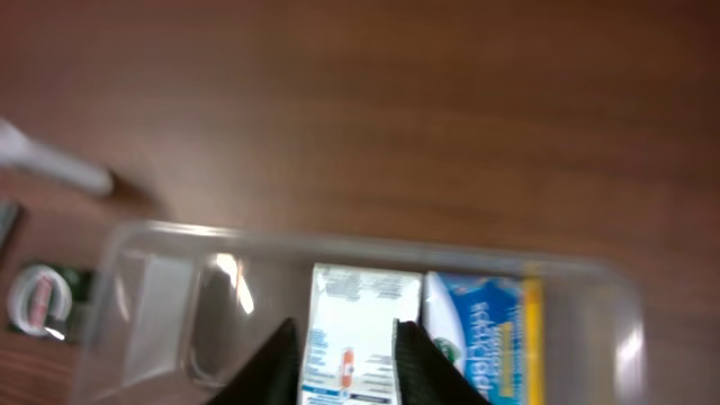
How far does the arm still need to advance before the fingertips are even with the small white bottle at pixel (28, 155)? 8.0 inches
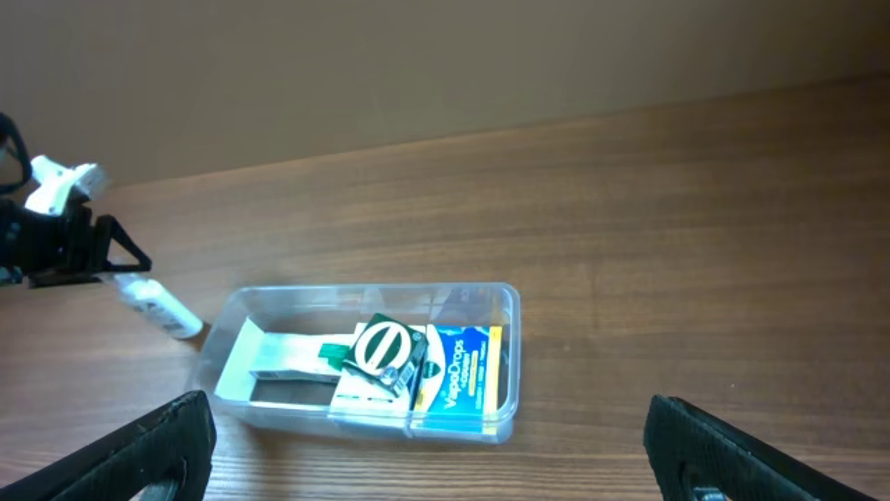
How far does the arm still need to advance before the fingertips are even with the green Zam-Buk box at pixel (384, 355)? 11.0 inches
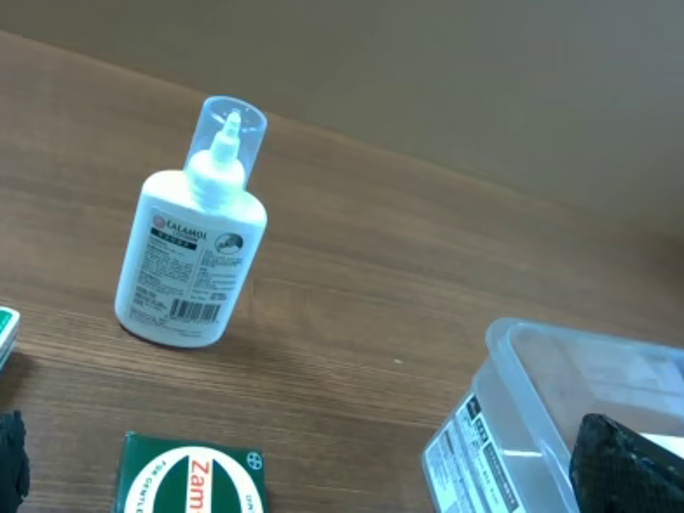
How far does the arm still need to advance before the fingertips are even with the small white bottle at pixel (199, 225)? 6.7 inches
